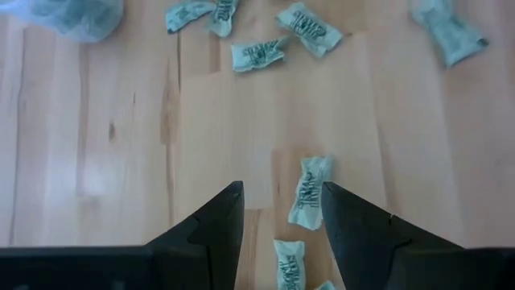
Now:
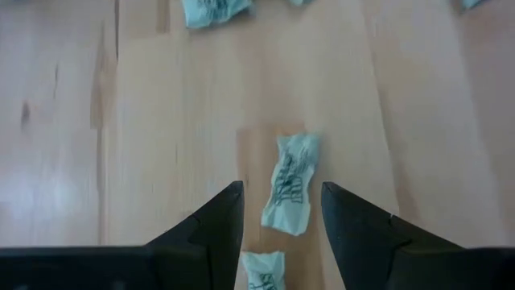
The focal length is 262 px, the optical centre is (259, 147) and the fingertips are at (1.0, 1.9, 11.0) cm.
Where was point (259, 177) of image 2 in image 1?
[287, 187]
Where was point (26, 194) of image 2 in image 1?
[114, 190]
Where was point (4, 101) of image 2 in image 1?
[96, 120]
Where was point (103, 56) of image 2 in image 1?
[169, 89]
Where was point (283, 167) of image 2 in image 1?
[305, 181]
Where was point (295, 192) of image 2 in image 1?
[313, 199]
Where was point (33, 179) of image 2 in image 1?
[118, 180]
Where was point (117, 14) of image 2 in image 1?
[179, 56]
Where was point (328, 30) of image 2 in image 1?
[342, 77]
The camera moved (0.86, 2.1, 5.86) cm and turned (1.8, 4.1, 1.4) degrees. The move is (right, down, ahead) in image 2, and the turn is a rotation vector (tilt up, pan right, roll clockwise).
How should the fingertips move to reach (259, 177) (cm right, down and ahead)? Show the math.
Same point in image 1: (287, 187)
Lens distortion: small
Without the rotation = (287, 187) rotated by (-1.8, -4.1, -1.4) degrees = (269, 195)
Parallax in y = 195 - 177 = 18 px
Pixels from centre = 195 - 147 = 48 px
Depth = (focal length · move down - pixels from centre · move ahead) / parallax = (262 · 2.1 - 48 · 5.86) / 18 = (550.2 - 281.28) / 18 = 268.92 / 18 = 14.9 cm
Right of the camera = (x - centre x) · depth / focal length = (259 - 259) · 14.9 / 262 = 0.0 cm
Down from the camera = (y - centre y) · depth / focal length = (177 - 147) · 14.9 / 262 = 1.7 cm
From the fingertips = (right, down, depth) - fingertips = (0.0, 1.7, 14.9) - (1.0, 1.9, 11.0) = (-1.0, -0.2, 3.9) cm
Is that point where the fingertips would close? no
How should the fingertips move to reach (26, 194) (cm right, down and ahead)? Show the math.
Same point in image 1: (114, 190)
Lens distortion: small
Without the rotation = (114, 190) rotated by (-1.8, -4.1, -1.4) degrees = (89, 205)
Parallax in x = 89 - 26 = 63 px
Pixels from centre = 89 - 259 = -170 px
Depth = (focal length · move right - pixels from centre · move ahead) / parallax = (262 · 0.86 - (-170) · 5.86) / 63 = (225.32 - (-996.2)) / 63 = 1221.52 / 63 = 19.4 cm
Right of the camera ≈ -17.6 cm
Down from the camera ≈ 3.5 cm
From the fingertips = (right, down, depth) - fingertips = (-17.6, 3.5, 19.4) - (1.0, 1.9, 11.0) = (-18.6, 1.6, 8.4) cm
Is that point where the fingertips would close? no
